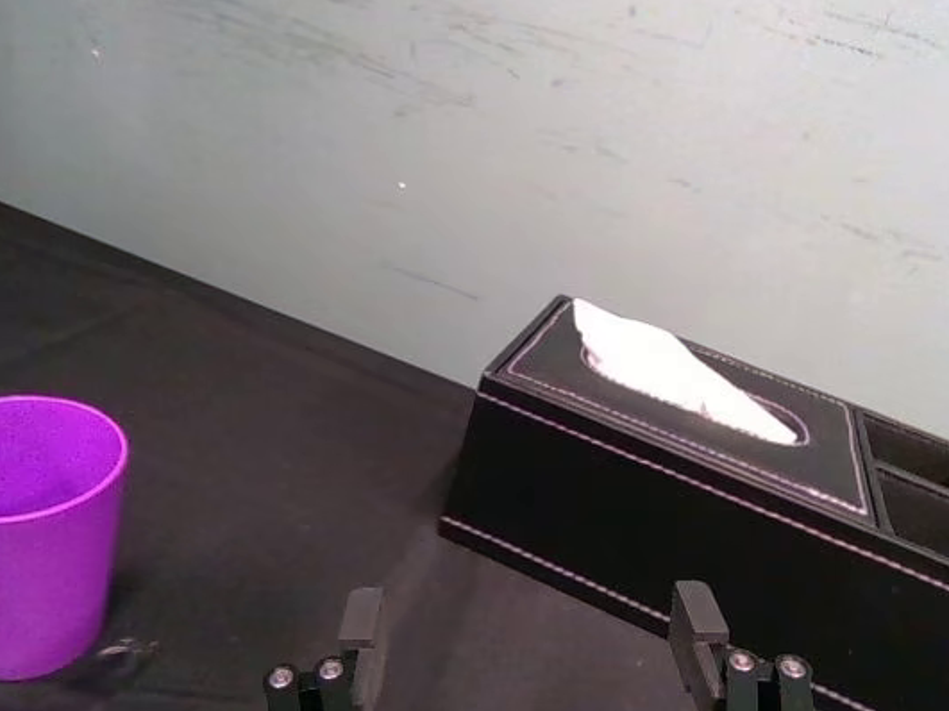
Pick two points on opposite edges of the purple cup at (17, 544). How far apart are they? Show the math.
True size ≈ 9.7 cm
Edges: (17, 395), (17, 679)
Apparent size = 679 - 395 = 284 px
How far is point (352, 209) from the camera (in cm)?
75.1
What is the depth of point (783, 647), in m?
0.31
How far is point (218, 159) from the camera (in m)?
0.79
